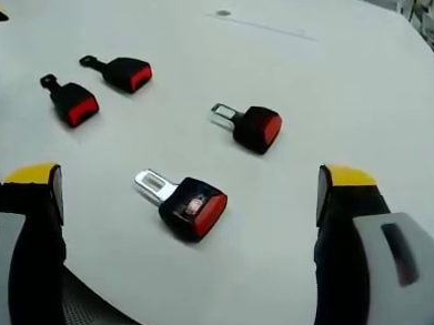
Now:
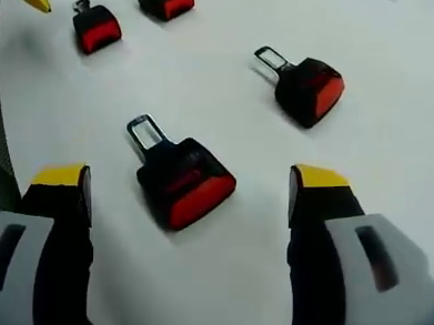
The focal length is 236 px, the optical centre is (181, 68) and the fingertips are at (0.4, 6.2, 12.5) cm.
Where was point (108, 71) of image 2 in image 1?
[96, 140]
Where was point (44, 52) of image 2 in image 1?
[27, 125]
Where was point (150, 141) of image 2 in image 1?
[157, 186]
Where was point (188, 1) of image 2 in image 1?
[147, 74]
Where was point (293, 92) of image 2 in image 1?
[247, 132]
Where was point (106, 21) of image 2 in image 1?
[85, 98]
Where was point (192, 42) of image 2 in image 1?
[159, 108]
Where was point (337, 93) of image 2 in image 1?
[278, 126]
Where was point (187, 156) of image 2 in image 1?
[192, 188]
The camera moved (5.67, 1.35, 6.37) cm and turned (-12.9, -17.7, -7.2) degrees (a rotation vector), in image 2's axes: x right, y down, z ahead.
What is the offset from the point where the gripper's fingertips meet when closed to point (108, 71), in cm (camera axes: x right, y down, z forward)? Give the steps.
Match in image 1: (96, 140)
Lens distortion: too large to triangulate
Depth by eye ~ 24.3 cm
Right of the camera ~ -7.8 cm
Down from the camera ~ 0.3 cm
From the fingertips = (right, down, depth) - fingertips = (-7.8, 0.3, 24.3) - (0.4, 6.2, 12.5) = (-8.2, -5.9, 11.8) cm
Between the fingers? no
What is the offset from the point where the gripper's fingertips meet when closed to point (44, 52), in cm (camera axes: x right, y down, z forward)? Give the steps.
Match in image 1: (27, 125)
Lens distortion: too large to triangulate
Depth by eye ~ 28.3 cm
Right of the camera ~ -18.6 cm
Down from the camera ~ -2.2 cm
From the fingertips = (right, down, depth) - fingertips = (-18.6, -2.2, 28.3) - (0.4, 6.2, 12.5) = (-19.0, -8.4, 15.8) cm
Between the fingers? no
